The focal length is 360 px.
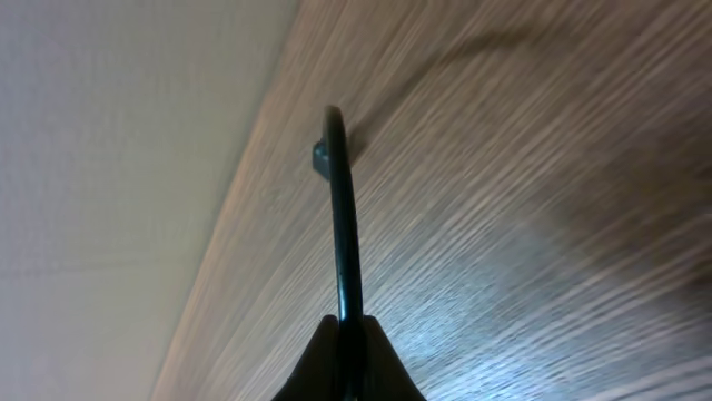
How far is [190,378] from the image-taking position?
0.417 meters

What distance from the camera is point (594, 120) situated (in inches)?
4.10

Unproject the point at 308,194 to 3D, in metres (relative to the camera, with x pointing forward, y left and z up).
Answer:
(0.219, 0.026, 0.003)

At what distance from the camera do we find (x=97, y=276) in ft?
1.095

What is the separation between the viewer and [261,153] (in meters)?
0.266

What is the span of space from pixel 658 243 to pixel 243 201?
0.858ft

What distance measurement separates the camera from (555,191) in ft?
0.369

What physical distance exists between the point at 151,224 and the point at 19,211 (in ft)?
0.290

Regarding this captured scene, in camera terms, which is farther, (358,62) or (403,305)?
(358,62)

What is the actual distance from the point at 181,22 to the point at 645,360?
257 mm

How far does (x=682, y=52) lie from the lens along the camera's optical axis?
0.089 meters

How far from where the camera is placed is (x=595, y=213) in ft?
0.342

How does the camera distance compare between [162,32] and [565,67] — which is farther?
[162,32]

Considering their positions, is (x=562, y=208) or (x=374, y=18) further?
(x=374, y=18)

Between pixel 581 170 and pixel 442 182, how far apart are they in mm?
50

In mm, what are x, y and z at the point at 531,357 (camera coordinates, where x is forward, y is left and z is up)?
(119, -60, -52)

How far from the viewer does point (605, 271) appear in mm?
103
